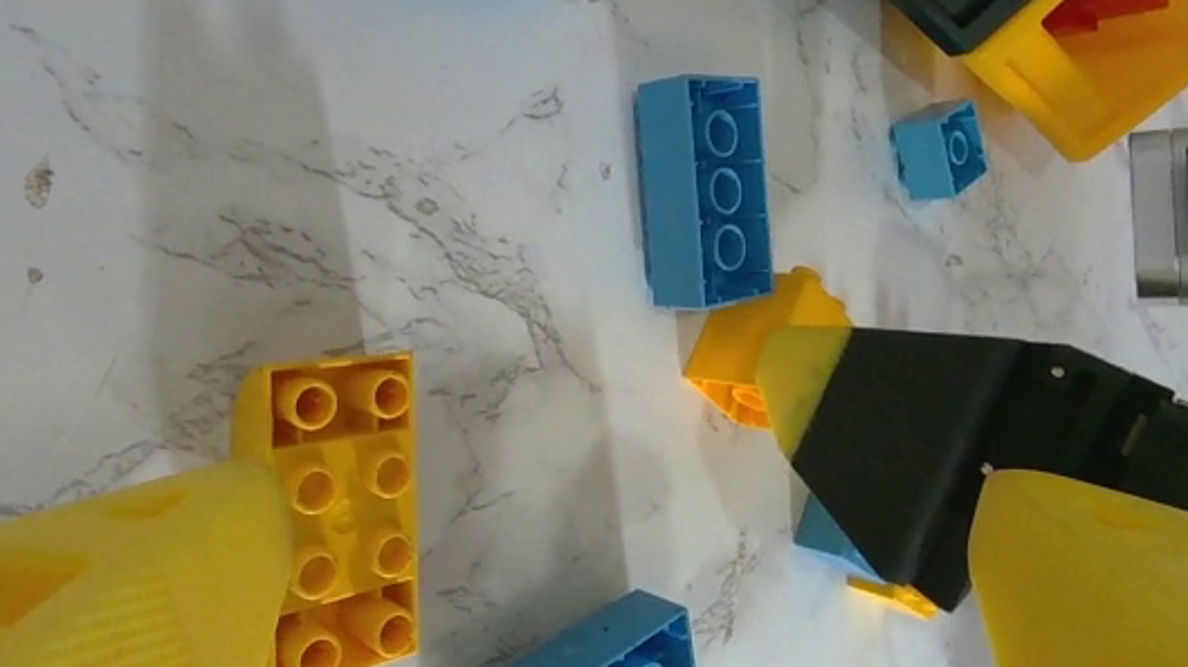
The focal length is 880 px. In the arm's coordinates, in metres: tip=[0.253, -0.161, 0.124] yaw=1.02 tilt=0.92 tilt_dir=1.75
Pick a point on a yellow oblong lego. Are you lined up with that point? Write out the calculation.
Yellow oblong lego: at (333, 524)
Where the gripper would land if lowered straight down: (271, 410)
Error right in the image ≈ 0.012 m
Error up in the image ≈ -0.023 m
Image right, in the arm's axes = (cos(yaw), sin(yaw)) = (cos(1.02), sin(1.02)) = (0.523, 0.852)
Image up, in the arm's axes = (-sin(yaw), cos(yaw)) = (-0.852, 0.523)
Move = error right * image right + error up * image up = 0.012 * (0.523, 0.852) + (-0.023) * (-0.852, 0.523) = (0.026, -0.002) m
Goal = tip + move = (0.253, -0.161) + (0.026, -0.002) = (0.279, -0.163) m
Distance to move = sqrt(0.026^2 + (-0.002)^2) = 0.026 m
Lined up (within 0.02 m)? 0.026 >= 0.02, so no
